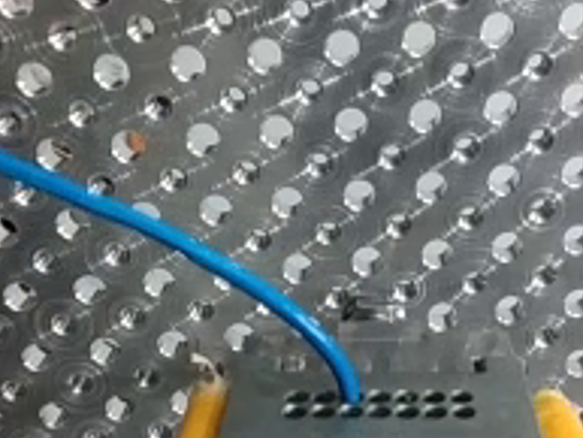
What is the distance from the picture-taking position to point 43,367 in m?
0.277

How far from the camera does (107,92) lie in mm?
247

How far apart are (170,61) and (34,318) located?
0.285 feet

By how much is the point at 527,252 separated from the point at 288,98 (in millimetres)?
80

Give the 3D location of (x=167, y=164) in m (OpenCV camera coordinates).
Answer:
(-0.033, -0.015, 0.252)

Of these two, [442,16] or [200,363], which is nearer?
[442,16]

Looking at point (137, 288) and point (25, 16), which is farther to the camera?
point (137, 288)

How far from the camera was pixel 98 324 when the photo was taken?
0.271 metres

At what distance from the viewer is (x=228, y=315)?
26.7 cm

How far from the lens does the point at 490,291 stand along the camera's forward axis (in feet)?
0.850

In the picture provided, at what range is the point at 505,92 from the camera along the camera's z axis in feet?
0.786

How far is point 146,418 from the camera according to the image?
0.281 metres

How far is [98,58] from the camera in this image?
24.4 cm

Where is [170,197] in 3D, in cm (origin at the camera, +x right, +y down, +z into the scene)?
(-3.3, -0.6, 25.6)

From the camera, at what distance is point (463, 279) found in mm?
258

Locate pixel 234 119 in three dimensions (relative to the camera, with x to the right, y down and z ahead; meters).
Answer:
(-0.015, -0.026, 0.247)

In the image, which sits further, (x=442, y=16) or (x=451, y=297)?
(x=451, y=297)

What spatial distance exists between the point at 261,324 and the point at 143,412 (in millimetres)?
48

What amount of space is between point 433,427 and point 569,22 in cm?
14.5

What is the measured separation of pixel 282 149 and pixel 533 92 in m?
0.069

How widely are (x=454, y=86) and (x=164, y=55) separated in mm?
76
